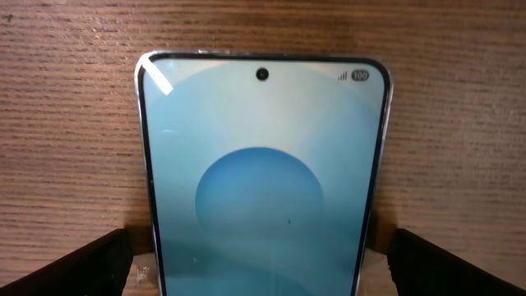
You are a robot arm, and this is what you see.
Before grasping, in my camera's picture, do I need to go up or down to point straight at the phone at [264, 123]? up
